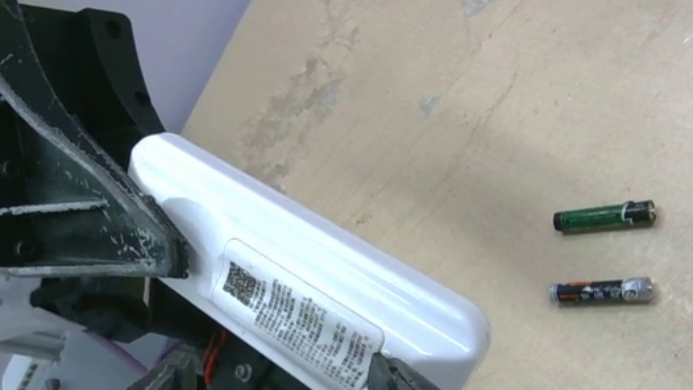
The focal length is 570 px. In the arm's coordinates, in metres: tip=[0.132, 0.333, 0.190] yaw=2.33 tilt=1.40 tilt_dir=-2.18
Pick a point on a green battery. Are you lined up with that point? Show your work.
Green battery: pixel (625, 215)
Spot straight below the gripper: (327, 372)
Error right in the image: about 0.044 m
Error up in the image: about 0.090 m
Image right, in the arm's axes = (cos(yaw), sin(yaw)) = (cos(2.33), sin(2.33)) = (-0.688, 0.725)
Image up, in the arm's axes = (-sin(yaw), cos(yaw)) = (-0.725, -0.688)
Move = error right * image right + error up * image up = 0.044 * (-0.688, 0.725) + 0.090 * (-0.725, -0.688) = (-0.096, -0.030) m
Goal = tip + move = (0.132, 0.333) + (-0.096, -0.030) = (0.036, 0.303) m
Distance to move = sqrt((-0.096)^2 + (-0.030)^2) = 0.101 m
Lined up (within 0.02 m)? 0.101 >= 0.02, so no
